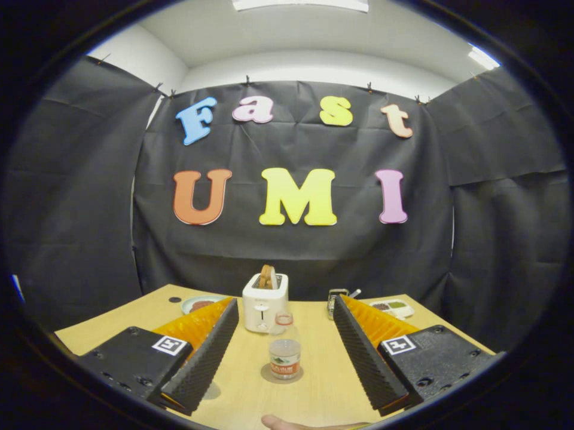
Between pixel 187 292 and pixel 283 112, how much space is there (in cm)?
115.2

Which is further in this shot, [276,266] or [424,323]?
[276,266]

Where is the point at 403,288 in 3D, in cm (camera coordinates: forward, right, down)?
(80.6, 59.6, 42.6)

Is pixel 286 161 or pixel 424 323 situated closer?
pixel 424 323

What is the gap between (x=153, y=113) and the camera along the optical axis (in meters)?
0.946

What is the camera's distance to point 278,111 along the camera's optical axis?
3.150 feet

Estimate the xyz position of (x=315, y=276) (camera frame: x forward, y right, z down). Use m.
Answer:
(0.819, 0.126, 0.309)

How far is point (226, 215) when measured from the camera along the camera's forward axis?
2.867ft

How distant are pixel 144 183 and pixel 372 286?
4.383ft

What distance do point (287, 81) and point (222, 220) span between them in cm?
108.7

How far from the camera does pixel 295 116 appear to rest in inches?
37.53

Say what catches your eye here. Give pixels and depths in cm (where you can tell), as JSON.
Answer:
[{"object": "small clear plastic bottle", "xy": [284, 353]}, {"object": "white compartmented tray", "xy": [397, 307], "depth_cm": 57.3}, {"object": "pale wooden table", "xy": [315, 388]}, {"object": "white two-slot toaster", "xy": [264, 301], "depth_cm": 47.2}, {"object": "brown slice", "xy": [267, 277], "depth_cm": 56.2}, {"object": "pale round plate", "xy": [195, 303], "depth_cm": 59.5}]

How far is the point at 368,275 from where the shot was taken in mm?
820

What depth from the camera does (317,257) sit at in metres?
0.827

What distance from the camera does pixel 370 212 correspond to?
33.32 inches

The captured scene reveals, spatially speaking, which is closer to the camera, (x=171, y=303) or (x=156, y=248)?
(x=171, y=303)

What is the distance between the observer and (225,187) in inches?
35.30

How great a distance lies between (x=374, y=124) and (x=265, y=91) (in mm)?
701
